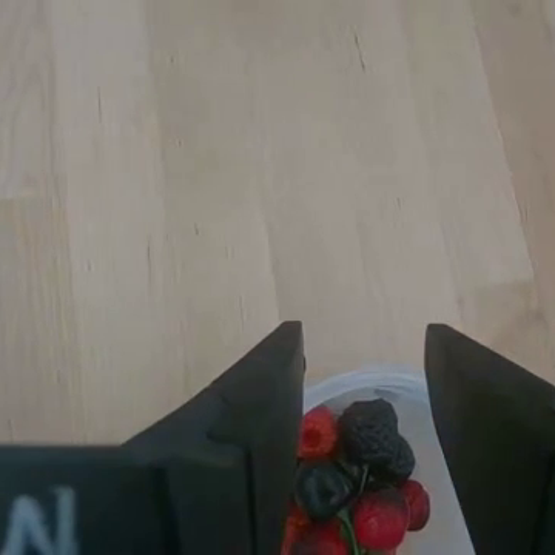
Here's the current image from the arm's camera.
**Question:** With x increasing rightward, is the step dx from the red fruit located at (381, 511) to the image centre positive?
**Answer:** No.

**Question:** To hold on to the red fruit located at (381, 511) with a single half-width crop, which side should I cut away, right or left?
**Answer:** Left.

